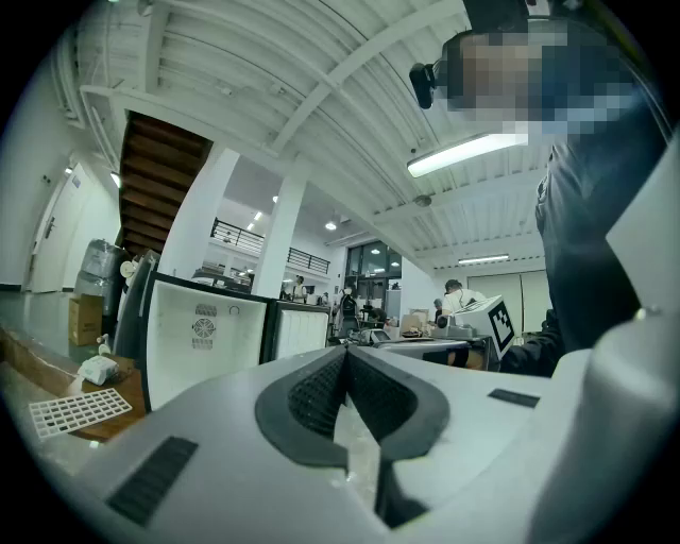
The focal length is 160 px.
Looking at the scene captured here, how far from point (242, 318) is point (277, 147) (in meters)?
1.739

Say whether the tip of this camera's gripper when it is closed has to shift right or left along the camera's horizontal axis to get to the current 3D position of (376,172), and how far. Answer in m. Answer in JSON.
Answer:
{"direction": "right", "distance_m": 0.440}

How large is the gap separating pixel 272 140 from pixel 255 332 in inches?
76.54

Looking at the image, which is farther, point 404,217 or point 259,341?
point 404,217

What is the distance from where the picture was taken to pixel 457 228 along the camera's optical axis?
8.988 ft

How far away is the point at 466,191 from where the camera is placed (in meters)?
1.703

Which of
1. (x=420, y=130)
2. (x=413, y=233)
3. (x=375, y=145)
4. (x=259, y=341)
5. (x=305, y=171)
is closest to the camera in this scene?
(x=259, y=341)

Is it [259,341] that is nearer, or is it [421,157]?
[259,341]

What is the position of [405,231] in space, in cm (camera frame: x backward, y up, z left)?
(-311.2, 80.9, -129.6)

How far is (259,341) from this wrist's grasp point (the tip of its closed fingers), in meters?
0.601

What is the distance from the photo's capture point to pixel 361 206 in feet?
8.084

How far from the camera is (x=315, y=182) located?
184.7 centimetres

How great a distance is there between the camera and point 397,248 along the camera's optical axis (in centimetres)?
334.3

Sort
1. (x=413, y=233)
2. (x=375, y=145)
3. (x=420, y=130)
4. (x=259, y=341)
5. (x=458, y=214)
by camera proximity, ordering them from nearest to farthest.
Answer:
(x=259, y=341) < (x=420, y=130) < (x=375, y=145) < (x=458, y=214) < (x=413, y=233)

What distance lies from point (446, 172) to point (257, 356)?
8.266ft

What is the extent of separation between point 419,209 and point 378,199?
64.4cm

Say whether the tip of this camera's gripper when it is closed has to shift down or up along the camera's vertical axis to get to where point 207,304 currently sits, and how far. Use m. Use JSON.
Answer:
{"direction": "down", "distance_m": 0.091}

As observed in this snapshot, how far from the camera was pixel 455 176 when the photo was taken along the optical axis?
1641 mm

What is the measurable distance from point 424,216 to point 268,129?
264.2cm

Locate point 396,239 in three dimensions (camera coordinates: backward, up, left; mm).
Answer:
(-3202, 643, -1138)

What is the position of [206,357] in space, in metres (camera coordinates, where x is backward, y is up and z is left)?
(-0.526, -0.381, 0.590)

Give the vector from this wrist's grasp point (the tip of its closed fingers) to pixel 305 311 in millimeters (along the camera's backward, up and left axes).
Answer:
(-587, -132, 171)

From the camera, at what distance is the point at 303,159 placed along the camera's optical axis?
1.717m

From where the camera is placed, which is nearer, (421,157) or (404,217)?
(421,157)

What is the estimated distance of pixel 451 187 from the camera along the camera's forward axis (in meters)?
1.838

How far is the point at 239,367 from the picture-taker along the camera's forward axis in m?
0.622

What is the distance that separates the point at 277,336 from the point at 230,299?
22.0 centimetres
